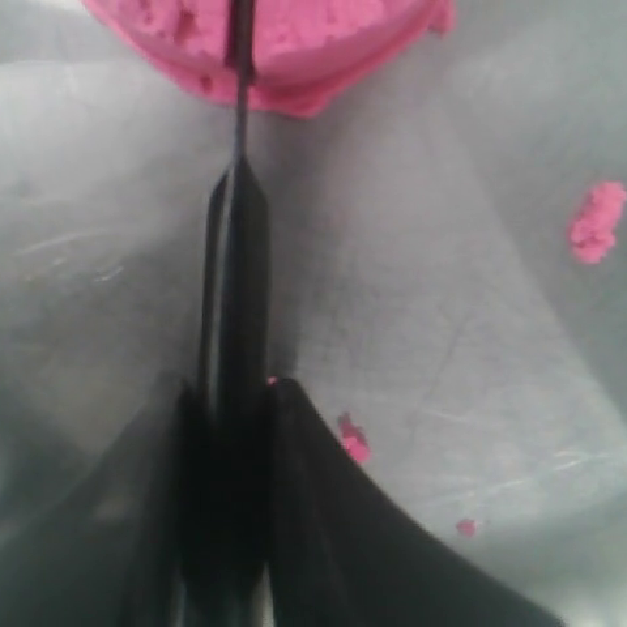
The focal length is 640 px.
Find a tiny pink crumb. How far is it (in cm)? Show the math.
Pixel: (592, 227)
Edges: (585, 263), (606, 182)
Size in the image = sqrt((606 - 585)**2 + (263 - 182)**2) = 84 px
Actual size ~ 1.5 cm
Distance from the camera = focal length * actual size / size in the image = 640 * 1.5 / 84 = 11.4 cm
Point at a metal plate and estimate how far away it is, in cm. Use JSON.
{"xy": [15, 176], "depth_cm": 12.3}
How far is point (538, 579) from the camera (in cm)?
13.3
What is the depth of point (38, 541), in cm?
6.9
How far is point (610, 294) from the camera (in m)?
0.122
